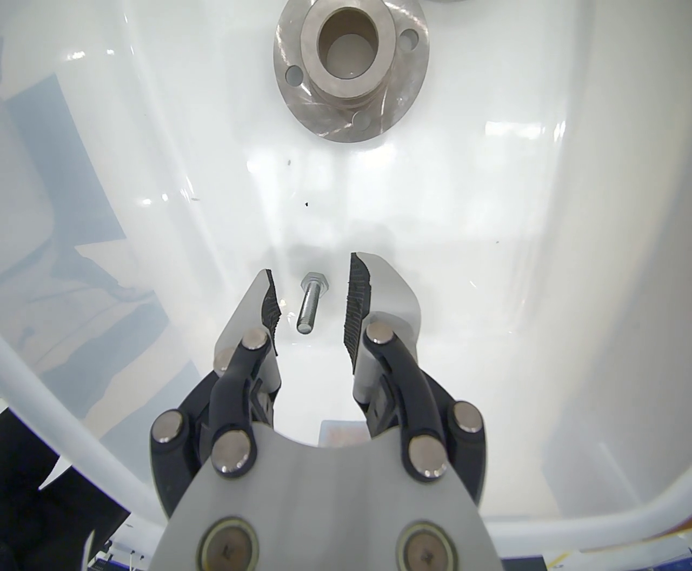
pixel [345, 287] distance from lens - 6 in
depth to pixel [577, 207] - 4 in
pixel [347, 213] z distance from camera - 5 in
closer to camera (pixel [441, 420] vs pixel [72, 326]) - Pixel [441, 420]
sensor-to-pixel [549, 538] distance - 3 in
